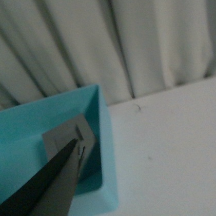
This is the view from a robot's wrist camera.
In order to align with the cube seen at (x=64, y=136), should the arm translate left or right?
left
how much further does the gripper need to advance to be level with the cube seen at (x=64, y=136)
About 21.7 centimeters.
